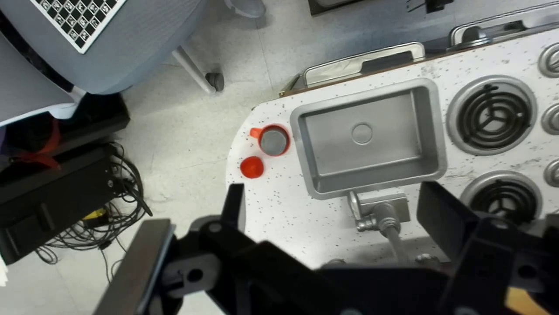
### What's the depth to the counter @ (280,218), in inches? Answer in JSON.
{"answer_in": 25.6}

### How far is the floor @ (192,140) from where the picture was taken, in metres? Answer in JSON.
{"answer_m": 1.232}

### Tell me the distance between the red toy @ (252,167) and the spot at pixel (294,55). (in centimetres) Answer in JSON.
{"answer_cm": 61.6}

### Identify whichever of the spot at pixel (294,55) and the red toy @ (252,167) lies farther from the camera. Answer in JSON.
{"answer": "spot at pixel (294,55)"}

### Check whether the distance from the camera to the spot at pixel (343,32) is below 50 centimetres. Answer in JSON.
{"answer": false}

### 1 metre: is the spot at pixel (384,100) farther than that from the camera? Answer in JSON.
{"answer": false}

